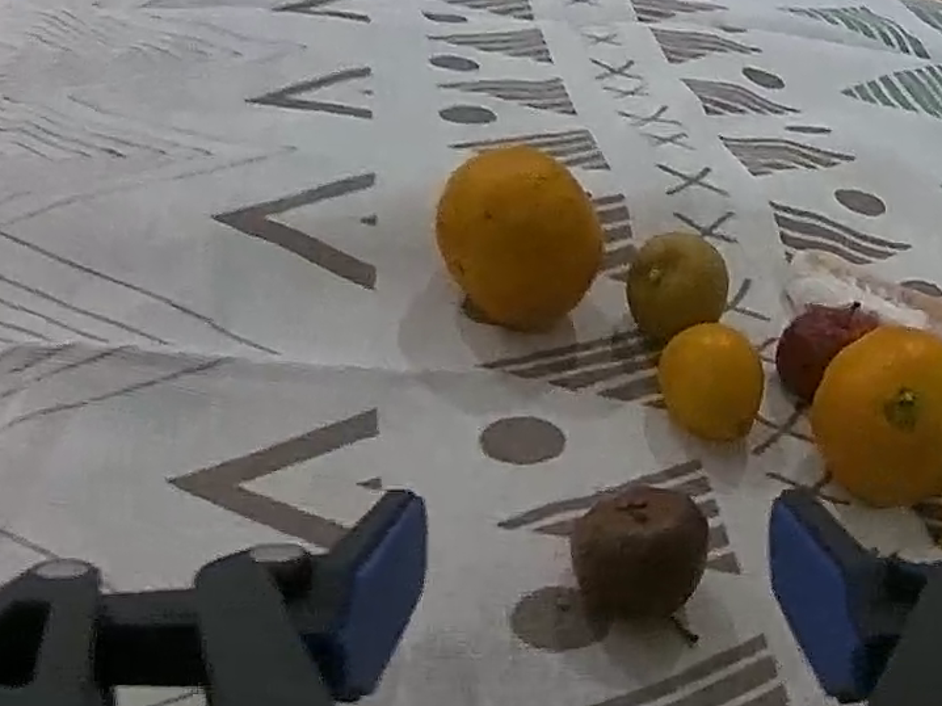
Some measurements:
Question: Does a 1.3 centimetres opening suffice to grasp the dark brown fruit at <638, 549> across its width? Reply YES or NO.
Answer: NO

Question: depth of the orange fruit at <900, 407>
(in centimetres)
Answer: I'd say 19.1 centimetres.

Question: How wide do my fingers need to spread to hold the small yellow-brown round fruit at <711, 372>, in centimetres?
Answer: Something like 2.4 centimetres.

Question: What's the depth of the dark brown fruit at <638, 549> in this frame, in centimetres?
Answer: Estimated at 16.5 centimetres.

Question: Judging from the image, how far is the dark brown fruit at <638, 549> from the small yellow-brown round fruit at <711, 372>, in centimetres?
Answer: roughly 5.5 centimetres

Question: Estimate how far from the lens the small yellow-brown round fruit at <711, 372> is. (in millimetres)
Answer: Approximately 210 millimetres.

